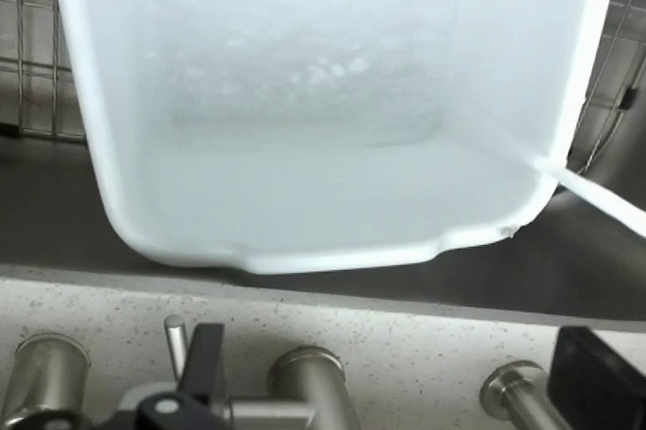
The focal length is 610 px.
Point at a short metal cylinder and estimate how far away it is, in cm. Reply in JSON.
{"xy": [51, 361], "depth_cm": 36.0}
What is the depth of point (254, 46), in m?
0.510
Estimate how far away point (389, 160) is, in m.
0.512
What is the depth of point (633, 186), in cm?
57.8
